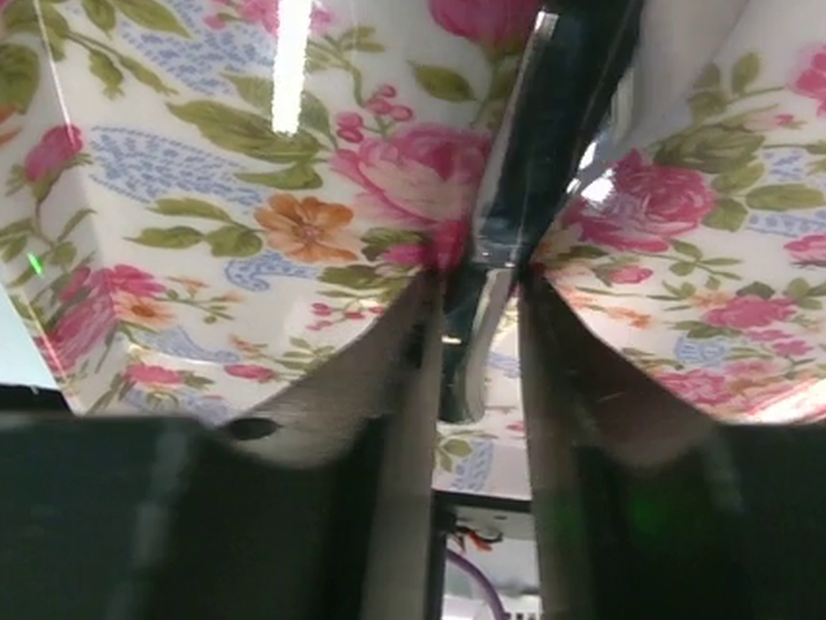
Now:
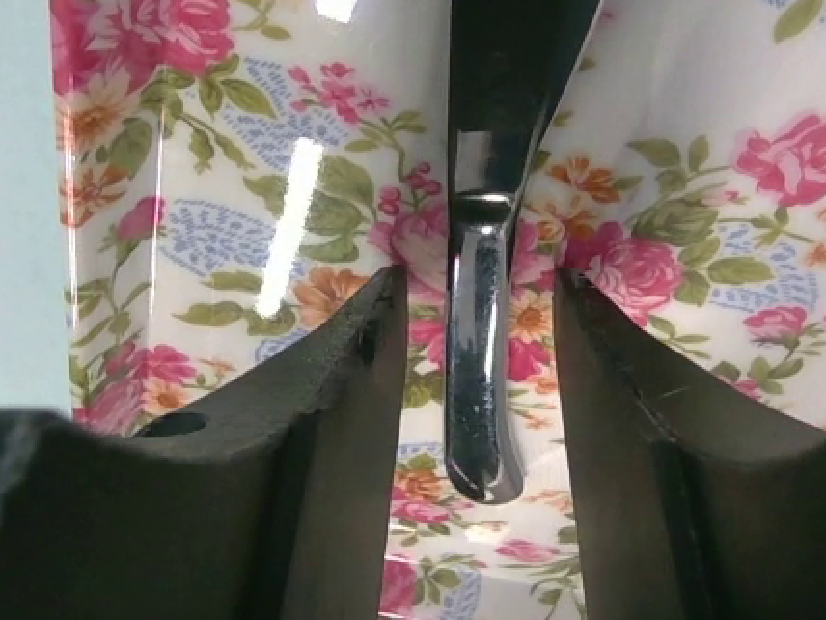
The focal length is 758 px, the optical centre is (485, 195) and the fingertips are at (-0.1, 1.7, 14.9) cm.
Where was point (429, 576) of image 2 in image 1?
[440, 446]
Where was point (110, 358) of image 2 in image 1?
[62, 286]
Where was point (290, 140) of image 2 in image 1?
[213, 61]
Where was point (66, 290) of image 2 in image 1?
out of view
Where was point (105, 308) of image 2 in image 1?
[36, 245]
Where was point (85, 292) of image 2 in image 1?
[3, 238]
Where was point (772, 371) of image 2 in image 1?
[812, 290]
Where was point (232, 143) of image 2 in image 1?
[142, 66]
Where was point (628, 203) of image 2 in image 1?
[649, 128]
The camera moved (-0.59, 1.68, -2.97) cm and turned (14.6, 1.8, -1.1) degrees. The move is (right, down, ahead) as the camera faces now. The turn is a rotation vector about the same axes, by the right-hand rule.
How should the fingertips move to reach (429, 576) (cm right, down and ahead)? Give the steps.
Same point in image 1: (440, 446)
Lens distortion: small
Corrected for the turn = (440, 446) rotated by (-14.6, -1.8, 1.1) degrees = (401, 686)
Shift in y = 686 − 576 = 110 px
Pixels from centre = 686 − 195 = 491 px
Depth = (focal length × move down − pixels from centre × move ahead) ÷ shift = (758 × 1.68 − 491 × (-2.97)) ÷ 110 = (1273.44 − (-1458.27)) ÷ 110 = 2731.71 ÷ 110 = 24.8 cm
Right of the camera = (x − centre x) × depth ÷ focal length = (429 − 485) × 24.8 ÷ 758 = -1.8 cm
Down from the camera = (y − centre y) × depth ÷ focal length = (576 − 195) × 24.8 ÷ 758 = 12.5 cm
From the fingertips = (right, down, depth) − fingertips = (-1.8, 12.5, 24.8) − (-0.1, 1.7, 14.9) = (-1.7, 10.8, 9.9) cm
Between the fingers? no
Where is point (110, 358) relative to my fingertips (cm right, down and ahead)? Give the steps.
Same point in image 1: (62, 286)
Lens distortion: small
Corrected for the turn = (62, 286) rotated by (-14.6, -1.8, 1.1) degrees = (-3, 487)
Shift in y = 487 − 358 = 129 px
Pixels from centre = 487 − 195 = 292 px
Depth = (focal length × move down − pixels from centre × move ahead) ÷ shift = (758 × 1.68 − 292 × (-2.97)) ÷ 129 = (1273.44 − (-867.24)) ÷ 129 = 2140.68 ÷ 129 = 16.6 cm
Right of the camera = (x − centre x) × depth ÷ focal length = (110 − 485) × 16.6 ÷ 758 = -8.2 cm
Down from the camera = (y − centre y) × depth ÷ focal length = (358 − 195) × 16.6 ÷ 758 = 3.6 cm
From the fingertips = (right, down, depth) − fingertips = (-8.2, 3.6, 16.6) − (-0.1, 1.7, 14.9) = (-8.1, 1.9, 1.7) cm
Between the fingers? no
